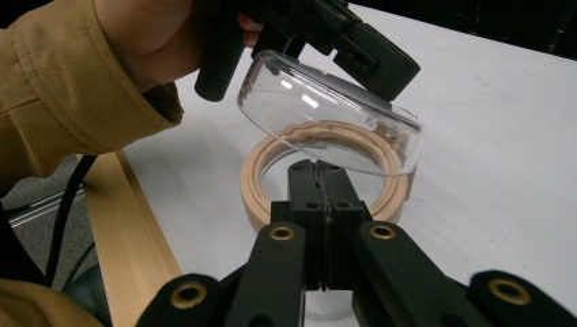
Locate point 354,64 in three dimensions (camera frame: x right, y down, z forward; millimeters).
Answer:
(35, -51, 155)

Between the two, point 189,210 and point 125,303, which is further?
point 189,210

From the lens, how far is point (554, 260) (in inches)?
7.65

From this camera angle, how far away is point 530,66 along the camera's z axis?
0.37m

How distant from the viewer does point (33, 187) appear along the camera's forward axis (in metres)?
1.16

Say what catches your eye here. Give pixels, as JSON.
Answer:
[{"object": "tan ring", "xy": [272, 169]}]

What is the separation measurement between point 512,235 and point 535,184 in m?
0.06

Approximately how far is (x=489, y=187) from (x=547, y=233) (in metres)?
0.05

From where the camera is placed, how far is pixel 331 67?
408 mm

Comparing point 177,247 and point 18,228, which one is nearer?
point 177,247

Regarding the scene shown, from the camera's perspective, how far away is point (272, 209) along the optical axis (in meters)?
0.09

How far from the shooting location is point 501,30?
154.7cm

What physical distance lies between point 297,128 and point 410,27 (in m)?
0.46

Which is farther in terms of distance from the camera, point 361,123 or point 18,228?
point 18,228

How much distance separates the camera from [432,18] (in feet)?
4.98

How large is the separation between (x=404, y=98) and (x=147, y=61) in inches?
10.61

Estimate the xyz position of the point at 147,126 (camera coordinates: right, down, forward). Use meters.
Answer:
(-0.104, -0.028, 0.219)

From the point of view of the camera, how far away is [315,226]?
3.06 inches
